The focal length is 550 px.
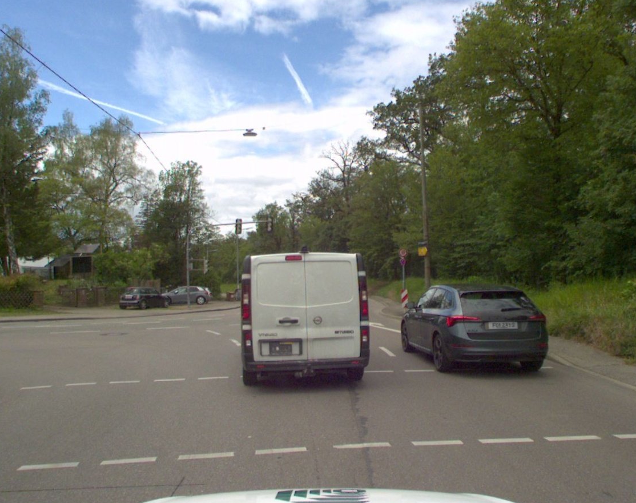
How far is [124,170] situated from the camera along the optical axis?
54243 mm

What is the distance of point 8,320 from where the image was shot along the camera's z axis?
2436 centimetres

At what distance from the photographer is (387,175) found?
55.3 m

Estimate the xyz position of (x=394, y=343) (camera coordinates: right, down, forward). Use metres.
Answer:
(1.80, 2.21, 13.23)

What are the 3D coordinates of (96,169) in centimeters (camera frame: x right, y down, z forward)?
(-2255, -808, 5627)

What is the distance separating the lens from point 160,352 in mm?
12388

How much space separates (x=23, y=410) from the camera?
6904mm

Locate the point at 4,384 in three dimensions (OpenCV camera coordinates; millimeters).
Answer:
(-5264, 2211, 9091)

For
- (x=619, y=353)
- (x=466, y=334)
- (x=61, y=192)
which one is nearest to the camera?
(x=466, y=334)

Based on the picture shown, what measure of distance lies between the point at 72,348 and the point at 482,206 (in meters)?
24.2

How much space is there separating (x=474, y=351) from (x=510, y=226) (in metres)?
15.7

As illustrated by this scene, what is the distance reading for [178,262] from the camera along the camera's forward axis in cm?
5619

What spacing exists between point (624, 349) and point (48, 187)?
166 ft

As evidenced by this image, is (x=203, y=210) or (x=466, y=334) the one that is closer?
(x=466, y=334)

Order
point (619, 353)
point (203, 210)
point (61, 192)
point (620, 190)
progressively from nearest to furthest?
point (619, 353), point (620, 190), point (61, 192), point (203, 210)

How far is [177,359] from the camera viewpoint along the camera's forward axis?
36.3 ft

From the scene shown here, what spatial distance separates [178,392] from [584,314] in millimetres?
8607

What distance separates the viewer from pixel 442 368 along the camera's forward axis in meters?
8.95

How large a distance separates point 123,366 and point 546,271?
1948 centimetres

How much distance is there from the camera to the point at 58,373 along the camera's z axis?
997 cm

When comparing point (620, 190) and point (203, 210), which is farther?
point (203, 210)

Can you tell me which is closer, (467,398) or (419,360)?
(467,398)

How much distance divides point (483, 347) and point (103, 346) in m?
9.70
